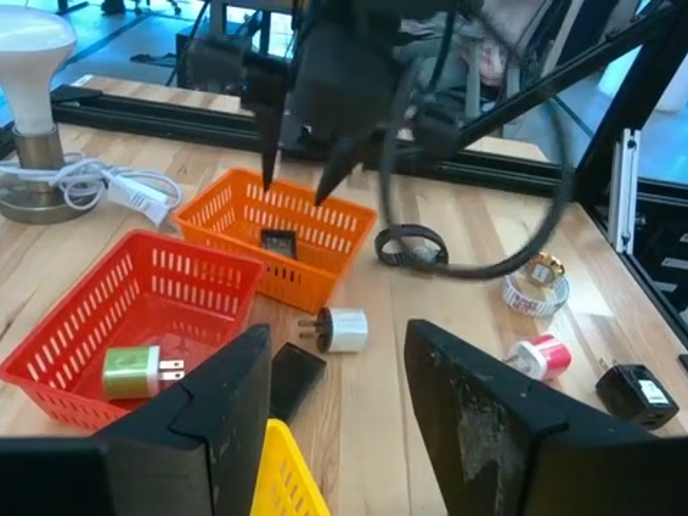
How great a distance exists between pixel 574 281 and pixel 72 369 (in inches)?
18.64

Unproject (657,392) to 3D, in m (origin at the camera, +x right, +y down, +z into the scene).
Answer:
(0.225, 0.097, 0.355)

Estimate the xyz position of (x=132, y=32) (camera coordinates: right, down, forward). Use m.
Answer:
(-1.622, -1.733, 3.418)

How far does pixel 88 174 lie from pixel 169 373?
235mm

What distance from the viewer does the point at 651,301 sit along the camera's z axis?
1.658ft

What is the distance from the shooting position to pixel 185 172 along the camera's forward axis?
542 mm

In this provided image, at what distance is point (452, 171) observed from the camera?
633 mm

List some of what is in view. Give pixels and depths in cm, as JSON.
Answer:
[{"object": "white plug", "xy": [340, 330], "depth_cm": 35.2}, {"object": "green-and-white charger", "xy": [134, 374], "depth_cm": 28.3}, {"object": "red basket", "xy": [69, 337], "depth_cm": 28.9}]

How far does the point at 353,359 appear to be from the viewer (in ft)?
1.204

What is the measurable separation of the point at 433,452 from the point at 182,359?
278mm

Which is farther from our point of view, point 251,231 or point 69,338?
point 251,231

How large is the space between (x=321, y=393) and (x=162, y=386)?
111mm

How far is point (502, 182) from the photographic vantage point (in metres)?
0.642

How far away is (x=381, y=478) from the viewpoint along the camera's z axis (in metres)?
0.295

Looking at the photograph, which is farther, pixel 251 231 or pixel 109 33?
pixel 109 33

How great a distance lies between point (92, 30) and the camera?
3.326 m

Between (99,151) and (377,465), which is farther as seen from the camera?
(99,151)

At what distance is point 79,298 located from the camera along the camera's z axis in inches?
11.58
